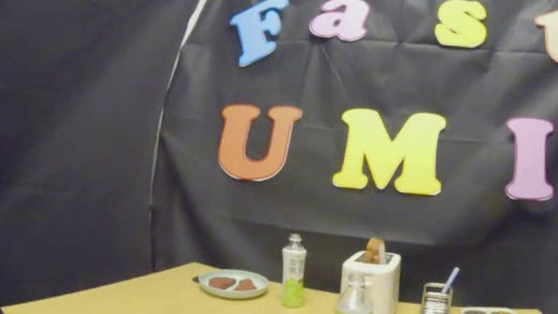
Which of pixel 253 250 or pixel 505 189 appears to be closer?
pixel 505 189

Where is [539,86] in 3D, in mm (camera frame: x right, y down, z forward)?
(844, -306, 887)

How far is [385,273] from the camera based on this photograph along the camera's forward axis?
27.49 inches

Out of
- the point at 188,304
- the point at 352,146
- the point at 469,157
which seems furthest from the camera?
the point at 352,146

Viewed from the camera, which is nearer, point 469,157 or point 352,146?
point 469,157

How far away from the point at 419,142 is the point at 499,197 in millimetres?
328

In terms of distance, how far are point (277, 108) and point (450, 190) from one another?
0.69 m

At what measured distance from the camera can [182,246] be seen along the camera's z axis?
50.67 inches

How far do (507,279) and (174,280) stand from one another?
1035 millimetres

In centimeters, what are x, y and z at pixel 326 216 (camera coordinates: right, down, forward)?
(14.9, 22.1, 108.5)

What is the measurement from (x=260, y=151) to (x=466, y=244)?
0.78m

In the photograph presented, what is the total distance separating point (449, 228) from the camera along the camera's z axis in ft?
2.98

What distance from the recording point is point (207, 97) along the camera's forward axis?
1.38 meters

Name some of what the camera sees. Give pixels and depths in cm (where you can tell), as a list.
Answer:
- white container (373, 284)
- cup (436, 304): 68.6 cm
- plate (232, 282): 94.0 cm

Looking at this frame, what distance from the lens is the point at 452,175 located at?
953 millimetres

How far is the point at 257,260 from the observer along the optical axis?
1.15 metres

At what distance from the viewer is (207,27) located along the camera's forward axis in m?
1.47

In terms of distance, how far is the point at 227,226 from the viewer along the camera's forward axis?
1.22 meters
